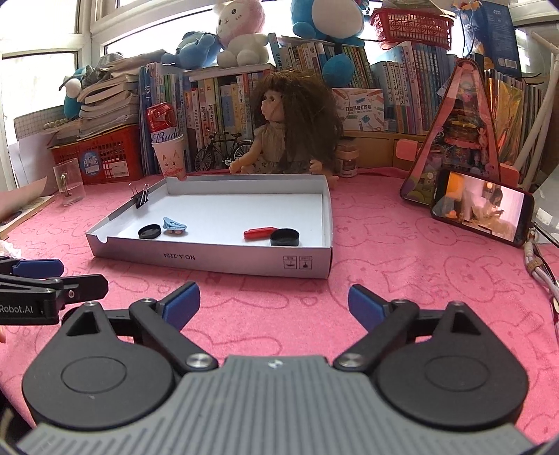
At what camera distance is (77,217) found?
416 mm

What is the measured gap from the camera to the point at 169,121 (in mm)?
517

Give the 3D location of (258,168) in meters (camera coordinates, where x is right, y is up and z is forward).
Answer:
(-0.037, 0.110, 0.526)

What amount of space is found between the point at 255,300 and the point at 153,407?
0.618 ft

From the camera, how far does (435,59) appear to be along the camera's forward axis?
44.8 centimetres

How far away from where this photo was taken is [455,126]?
0.31 m

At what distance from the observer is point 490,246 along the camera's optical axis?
0.27 m

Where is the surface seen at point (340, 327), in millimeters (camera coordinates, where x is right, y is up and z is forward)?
(50, -83, 190)

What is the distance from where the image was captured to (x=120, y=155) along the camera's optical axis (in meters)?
0.60

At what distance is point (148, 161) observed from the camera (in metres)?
0.62

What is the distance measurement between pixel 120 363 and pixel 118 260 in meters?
0.28

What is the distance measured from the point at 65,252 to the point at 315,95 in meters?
0.49

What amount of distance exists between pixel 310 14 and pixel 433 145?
1.367 feet

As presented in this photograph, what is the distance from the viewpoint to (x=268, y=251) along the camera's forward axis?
236mm

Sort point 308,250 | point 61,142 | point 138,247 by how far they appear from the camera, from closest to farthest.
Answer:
point 308,250 < point 138,247 < point 61,142

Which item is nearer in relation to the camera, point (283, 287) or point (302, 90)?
point (283, 287)

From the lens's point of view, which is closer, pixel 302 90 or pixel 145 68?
pixel 302 90

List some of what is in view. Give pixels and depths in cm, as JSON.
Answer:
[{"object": "black binder clip", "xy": [140, 198], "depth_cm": 38.8}, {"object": "small red cylinder", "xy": [257, 233], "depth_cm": 31.3}, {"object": "blue hair clip", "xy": [174, 224], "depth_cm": 33.2}, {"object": "shallow white cardboard box", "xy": [210, 260], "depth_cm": 25.1}, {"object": "pink triangular stand", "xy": [461, 140], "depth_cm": 31.4}, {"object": "phone", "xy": [482, 210], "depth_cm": 28.9}]
